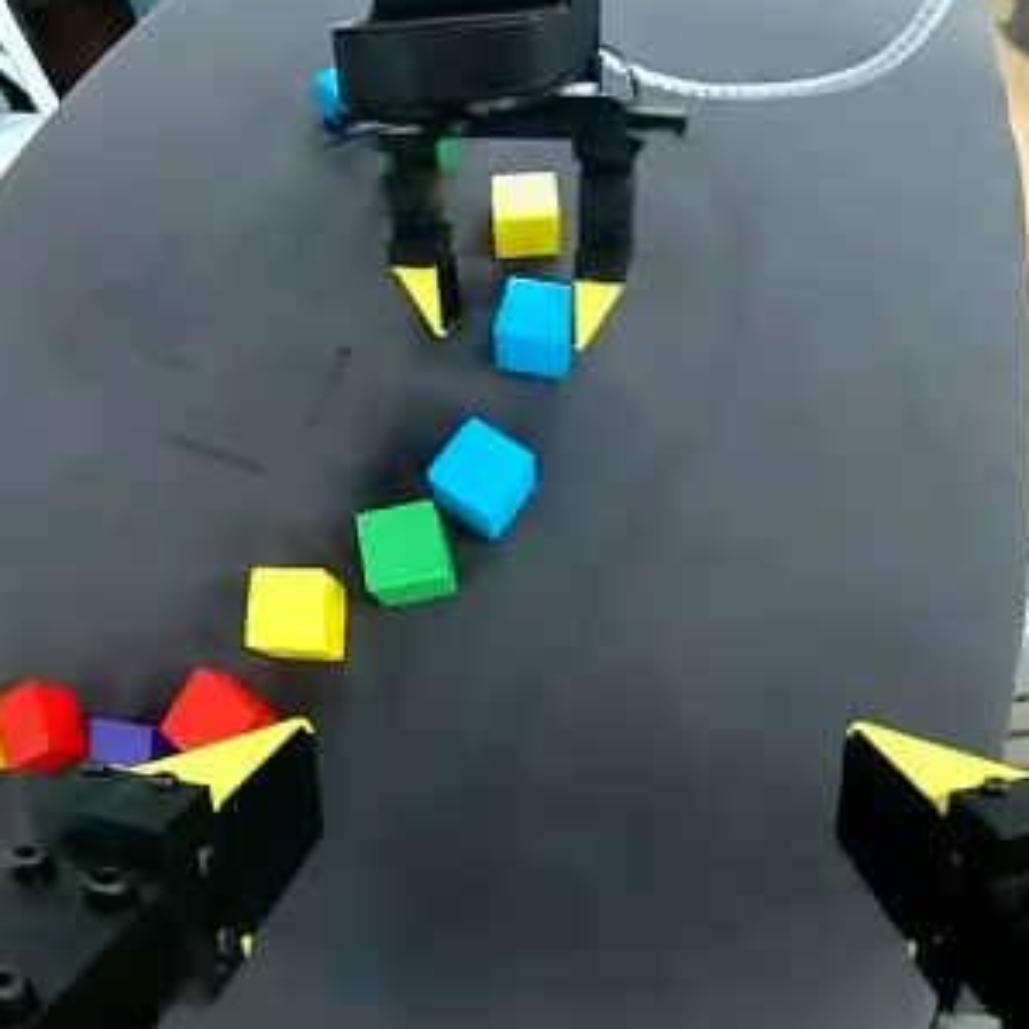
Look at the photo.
Input: how far apart the red cube located at (218,710) and the yellow cube located at (294,607)
[m]
Output: 0.049 metres.
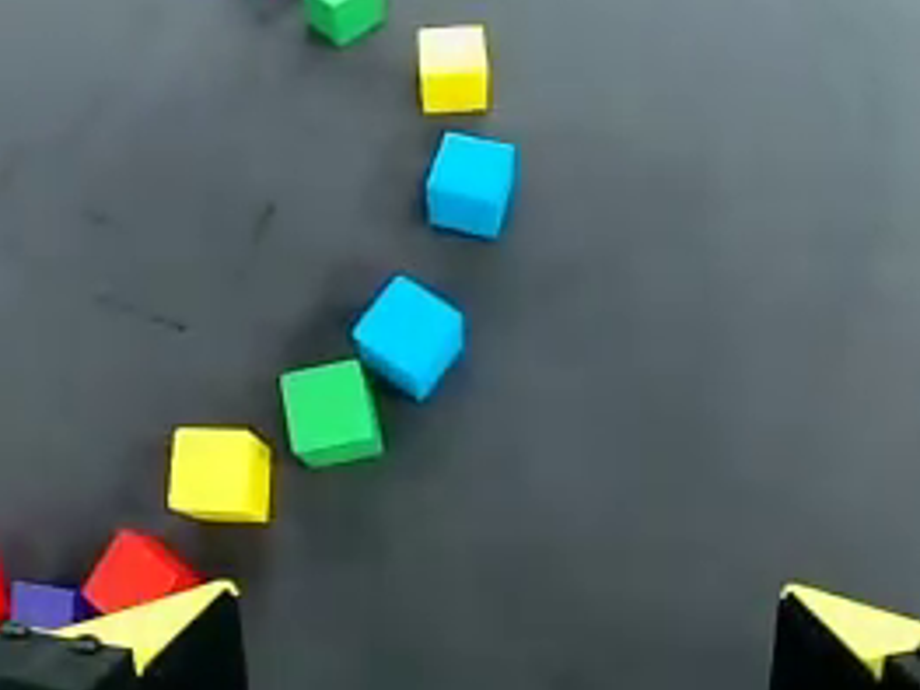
Input: how far apart the green cube located at (327,401) and the yellow cube located at (218,467)
[m]
Output: 0.047 metres.
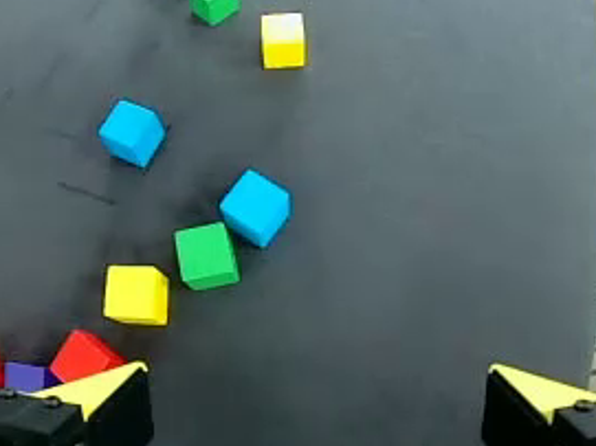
Input: how far apart the green cube located at (203,247) and the yellow cube located at (135,291)
[m]
Output: 0.047 metres.
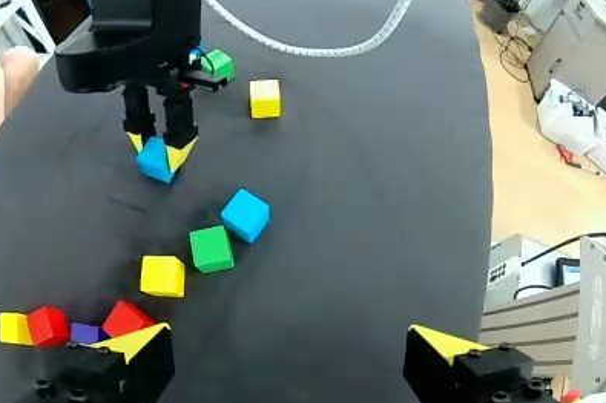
Input: how far apart the blue cube located at (247,213) and the green cube located at (209,242)
[m]
Output: 0.040 metres.
